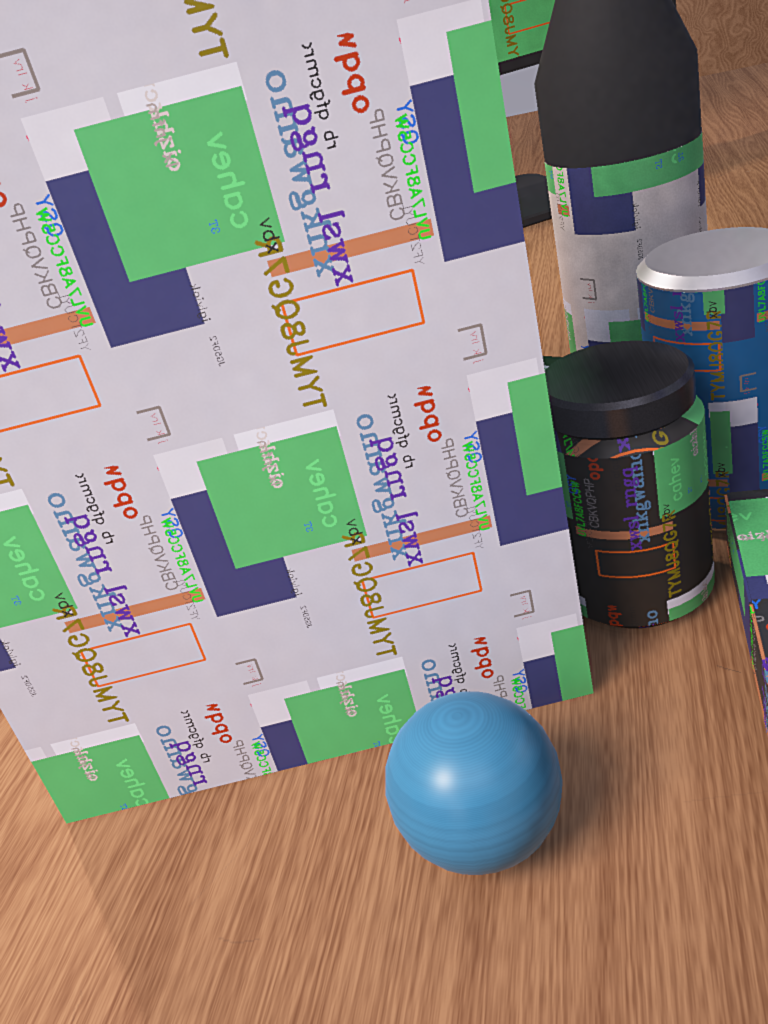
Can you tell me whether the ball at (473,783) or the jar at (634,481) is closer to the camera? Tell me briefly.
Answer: The ball, I think.
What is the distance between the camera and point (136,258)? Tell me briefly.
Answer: 26.9 centimeters, roughly.
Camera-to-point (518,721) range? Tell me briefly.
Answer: Roughly 29.4 centimeters.
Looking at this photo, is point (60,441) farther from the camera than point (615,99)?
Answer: no
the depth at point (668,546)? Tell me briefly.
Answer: Roughly 36.7 centimeters from the viewpoint.
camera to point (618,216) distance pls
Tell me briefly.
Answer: 45.6 centimeters.
